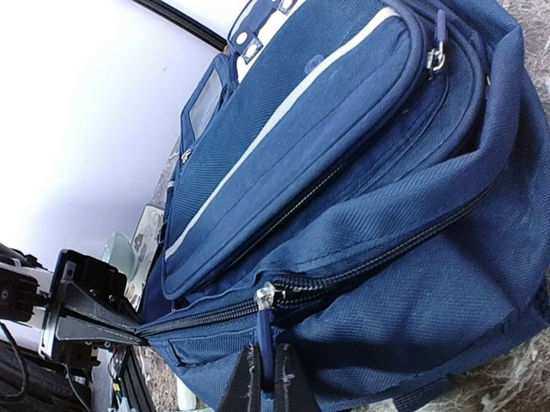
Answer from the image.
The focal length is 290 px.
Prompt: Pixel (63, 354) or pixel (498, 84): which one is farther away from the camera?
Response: pixel (63, 354)

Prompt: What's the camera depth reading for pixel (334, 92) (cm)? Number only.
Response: 11.0

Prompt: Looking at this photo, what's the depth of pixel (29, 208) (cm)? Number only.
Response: 54.9

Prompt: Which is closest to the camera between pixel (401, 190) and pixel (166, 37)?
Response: pixel (401, 190)

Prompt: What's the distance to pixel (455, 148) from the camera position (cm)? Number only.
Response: 7.8

